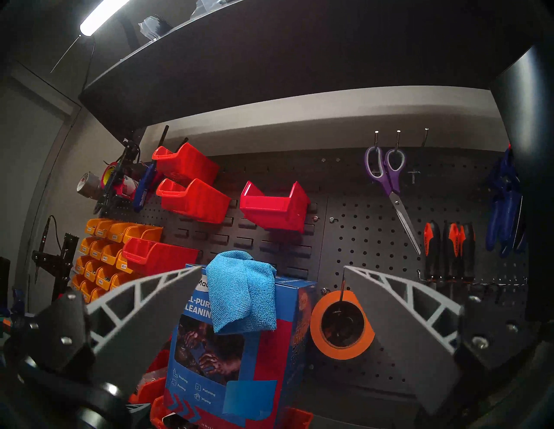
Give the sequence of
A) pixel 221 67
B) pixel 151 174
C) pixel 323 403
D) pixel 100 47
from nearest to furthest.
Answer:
1. pixel 323 403
2. pixel 221 67
3. pixel 151 174
4. pixel 100 47

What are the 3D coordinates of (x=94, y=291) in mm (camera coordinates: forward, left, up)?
(593, 586, -259)

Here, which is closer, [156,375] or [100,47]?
[156,375]

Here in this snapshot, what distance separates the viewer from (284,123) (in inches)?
29.42

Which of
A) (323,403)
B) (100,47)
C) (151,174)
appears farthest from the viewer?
(100,47)

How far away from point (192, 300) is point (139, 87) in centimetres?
73.2

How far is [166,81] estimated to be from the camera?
0.60 m

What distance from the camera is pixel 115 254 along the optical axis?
625 mm

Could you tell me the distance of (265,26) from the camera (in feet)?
1.33

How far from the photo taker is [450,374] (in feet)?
0.14

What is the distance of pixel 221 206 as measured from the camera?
21.40 inches

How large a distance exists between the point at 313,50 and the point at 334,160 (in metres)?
0.26

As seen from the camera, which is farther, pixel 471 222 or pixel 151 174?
pixel 151 174

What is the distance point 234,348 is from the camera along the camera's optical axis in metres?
0.26

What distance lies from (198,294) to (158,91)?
700mm

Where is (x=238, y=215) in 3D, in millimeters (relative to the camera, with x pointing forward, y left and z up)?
(558, 92, -6)

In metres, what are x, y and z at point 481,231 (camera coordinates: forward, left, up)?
(0.338, -0.401, -0.036)

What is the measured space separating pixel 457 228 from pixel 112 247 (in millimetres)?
934

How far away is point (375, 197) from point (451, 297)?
239mm

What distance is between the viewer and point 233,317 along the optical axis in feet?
0.78

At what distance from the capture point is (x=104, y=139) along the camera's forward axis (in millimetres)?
1447

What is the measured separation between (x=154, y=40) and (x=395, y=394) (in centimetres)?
96.2
